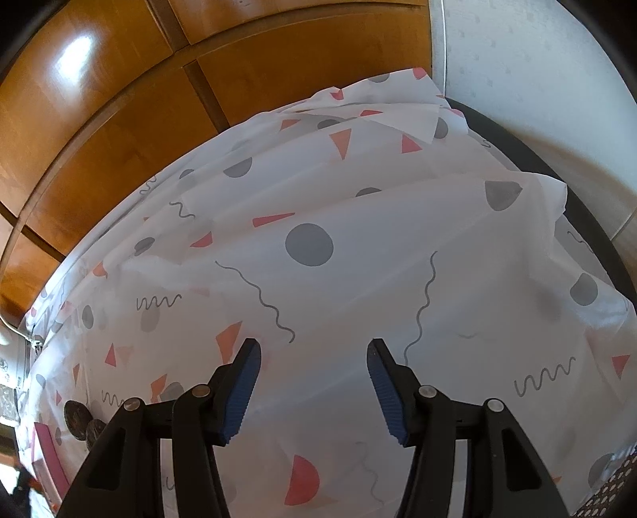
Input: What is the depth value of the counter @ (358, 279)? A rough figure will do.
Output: Close to 16 centimetres.
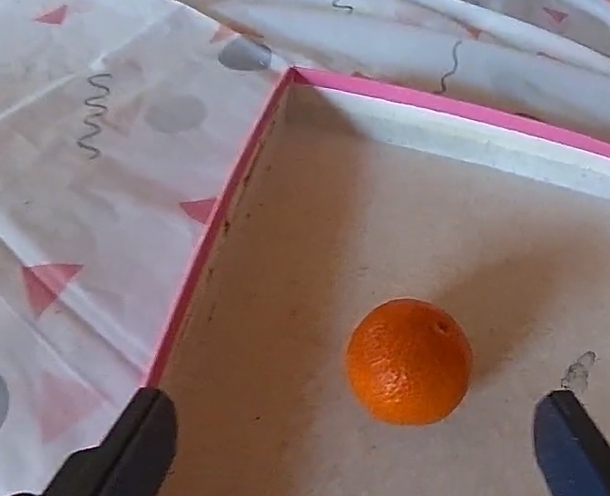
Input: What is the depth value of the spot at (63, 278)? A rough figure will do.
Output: Close to 20 centimetres.
